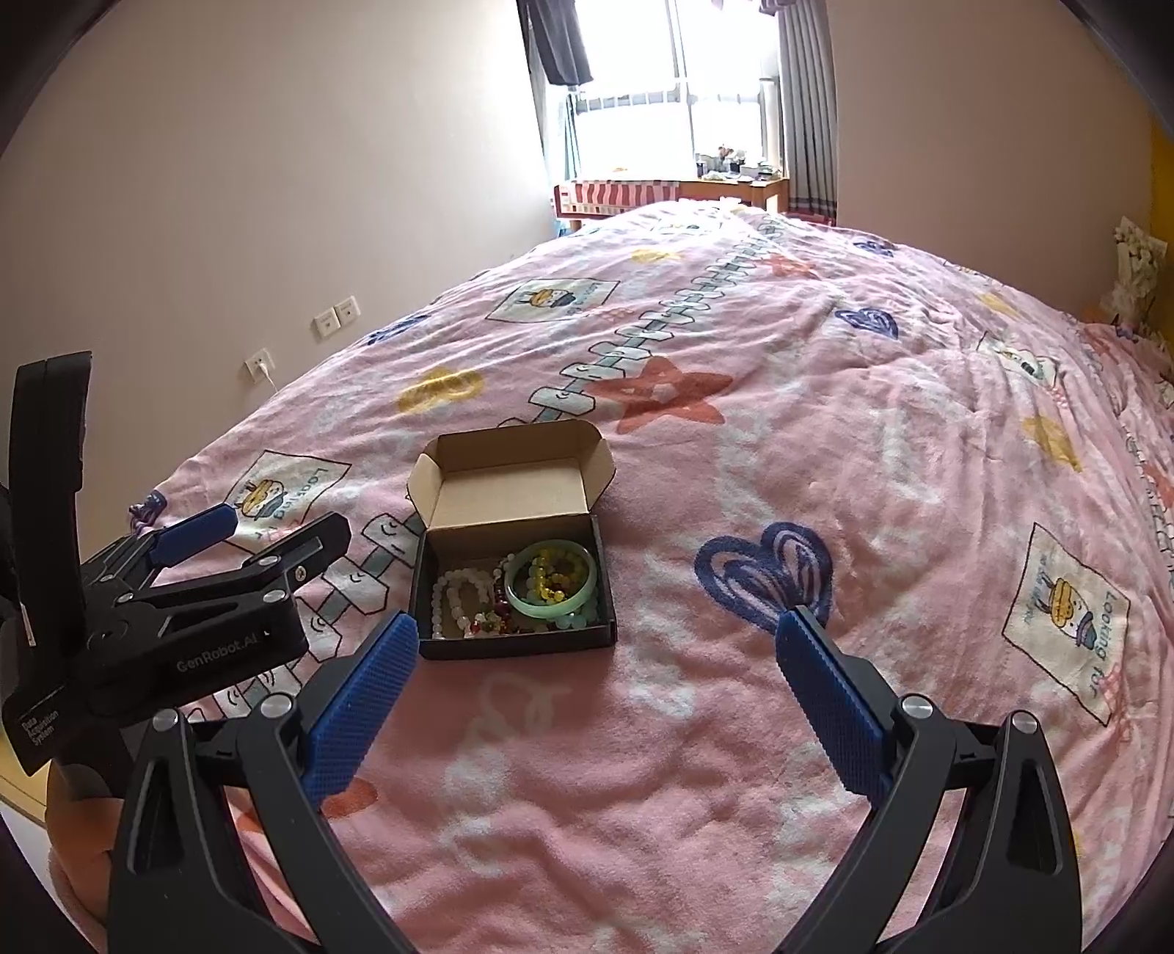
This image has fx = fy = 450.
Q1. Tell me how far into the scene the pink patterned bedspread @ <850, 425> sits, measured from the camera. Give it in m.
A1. 0.450

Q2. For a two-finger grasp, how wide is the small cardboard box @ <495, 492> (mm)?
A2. 154

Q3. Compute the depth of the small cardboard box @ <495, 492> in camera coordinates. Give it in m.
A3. 0.412

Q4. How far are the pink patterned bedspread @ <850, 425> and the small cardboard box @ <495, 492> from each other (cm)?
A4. 39.0

